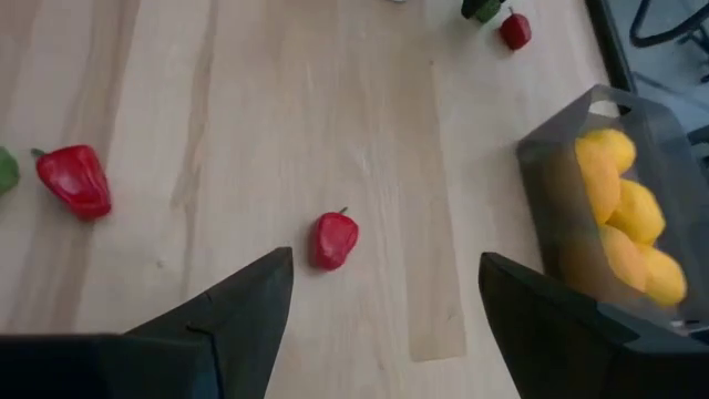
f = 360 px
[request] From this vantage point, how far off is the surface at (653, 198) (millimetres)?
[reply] 332
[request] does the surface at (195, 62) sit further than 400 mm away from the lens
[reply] no
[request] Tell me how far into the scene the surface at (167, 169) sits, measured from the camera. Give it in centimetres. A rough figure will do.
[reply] 21
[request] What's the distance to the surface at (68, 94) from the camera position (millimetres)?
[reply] 199
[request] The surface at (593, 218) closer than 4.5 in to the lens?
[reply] no
